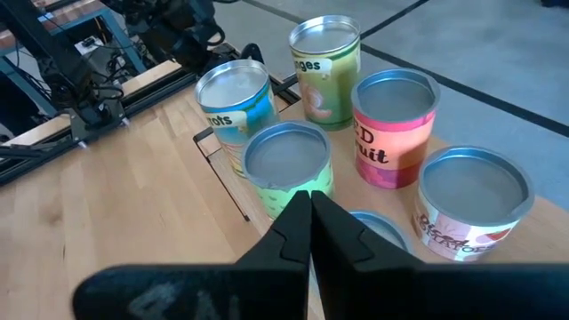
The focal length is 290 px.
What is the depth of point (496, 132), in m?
1.439
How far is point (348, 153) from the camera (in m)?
0.300
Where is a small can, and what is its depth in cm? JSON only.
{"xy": [234, 90], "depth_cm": 24.9}
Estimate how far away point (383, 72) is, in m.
0.241
